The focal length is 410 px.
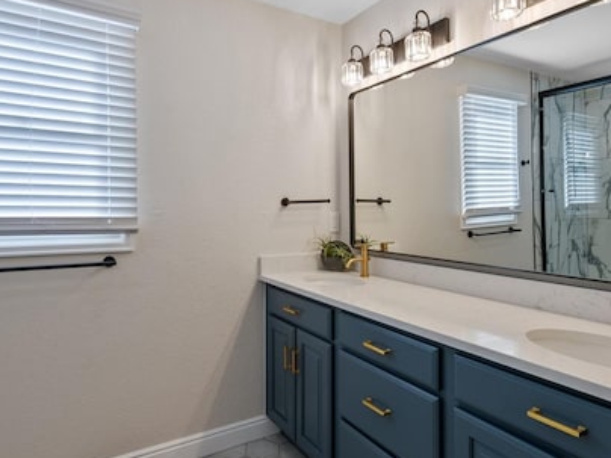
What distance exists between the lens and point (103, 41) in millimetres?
1733

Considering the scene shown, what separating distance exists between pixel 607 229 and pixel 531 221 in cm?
25

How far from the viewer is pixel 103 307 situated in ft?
5.93

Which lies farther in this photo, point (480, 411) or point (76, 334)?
point (76, 334)

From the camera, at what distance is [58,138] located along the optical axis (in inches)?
65.2

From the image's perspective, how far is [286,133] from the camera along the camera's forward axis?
2.31 m

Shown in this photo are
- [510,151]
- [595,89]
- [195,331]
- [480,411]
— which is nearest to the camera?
[480,411]

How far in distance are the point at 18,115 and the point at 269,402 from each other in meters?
1.83

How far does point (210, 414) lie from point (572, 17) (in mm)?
2298

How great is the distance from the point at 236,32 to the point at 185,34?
29cm

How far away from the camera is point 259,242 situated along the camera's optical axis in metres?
2.24

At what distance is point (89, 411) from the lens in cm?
180

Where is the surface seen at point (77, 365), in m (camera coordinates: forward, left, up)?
(1.76, 1.00, -0.59)

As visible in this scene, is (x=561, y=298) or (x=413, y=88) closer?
(x=561, y=298)

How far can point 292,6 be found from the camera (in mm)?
2248

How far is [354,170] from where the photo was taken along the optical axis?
2.47 metres

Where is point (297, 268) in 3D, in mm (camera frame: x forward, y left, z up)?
(2355, 57, -217)

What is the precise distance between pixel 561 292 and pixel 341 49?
1784 mm

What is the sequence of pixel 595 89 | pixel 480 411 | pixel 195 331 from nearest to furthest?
pixel 480 411
pixel 595 89
pixel 195 331

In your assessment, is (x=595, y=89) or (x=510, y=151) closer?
(x=595, y=89)

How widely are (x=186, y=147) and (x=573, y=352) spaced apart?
1726 millimetres

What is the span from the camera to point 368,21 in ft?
7.57

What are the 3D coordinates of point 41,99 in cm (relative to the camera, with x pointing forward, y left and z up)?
(161, 110, 54)
